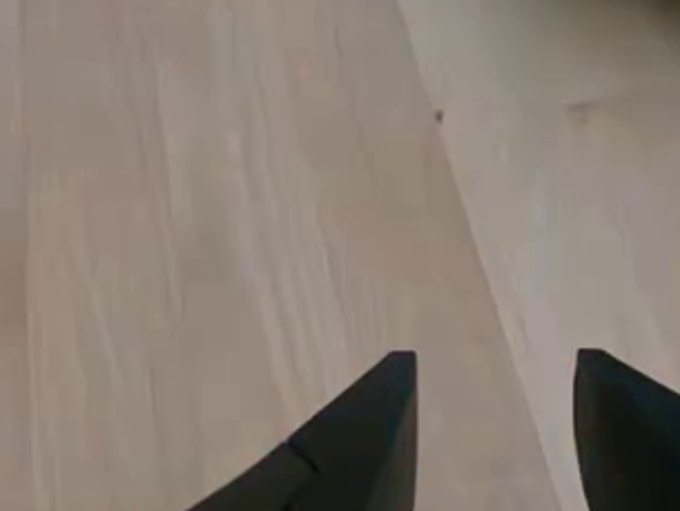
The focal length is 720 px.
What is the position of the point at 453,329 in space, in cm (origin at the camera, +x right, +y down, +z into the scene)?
(3.4, 2.2, 21.2)

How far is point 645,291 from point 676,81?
0.085 m

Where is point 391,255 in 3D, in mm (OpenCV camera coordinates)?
(17, 0, 224)

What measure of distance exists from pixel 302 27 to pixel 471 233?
0.342ft

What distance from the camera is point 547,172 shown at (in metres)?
0.232

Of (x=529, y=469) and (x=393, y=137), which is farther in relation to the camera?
(x=393, y=137)

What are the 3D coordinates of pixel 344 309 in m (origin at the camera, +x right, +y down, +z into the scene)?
(0.002, 0.016, 0.218)

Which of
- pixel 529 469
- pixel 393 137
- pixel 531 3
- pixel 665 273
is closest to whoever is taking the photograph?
pixel 529 469

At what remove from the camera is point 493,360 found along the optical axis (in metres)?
0.206

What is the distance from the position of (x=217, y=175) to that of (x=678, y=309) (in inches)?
5.99

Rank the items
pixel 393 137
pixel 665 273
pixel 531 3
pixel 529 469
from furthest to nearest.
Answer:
1. pixel 531 3
2. pixel 393 137
3. pixel 665 273
4. pixel 529 469

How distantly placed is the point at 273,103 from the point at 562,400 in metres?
0.138

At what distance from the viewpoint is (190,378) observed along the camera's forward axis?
0.698ft

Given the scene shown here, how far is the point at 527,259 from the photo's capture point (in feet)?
0.720

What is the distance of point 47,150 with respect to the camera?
25.3 cm

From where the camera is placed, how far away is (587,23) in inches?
10.22

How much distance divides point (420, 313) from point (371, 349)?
18 millimetres

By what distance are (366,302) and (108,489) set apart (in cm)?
8.7

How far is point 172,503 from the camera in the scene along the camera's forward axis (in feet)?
0.649

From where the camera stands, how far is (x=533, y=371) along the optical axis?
0.668 ft

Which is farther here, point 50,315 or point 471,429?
point 50,315

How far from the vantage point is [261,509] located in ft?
0.202

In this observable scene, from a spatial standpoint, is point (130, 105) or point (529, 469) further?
point (130, 105)
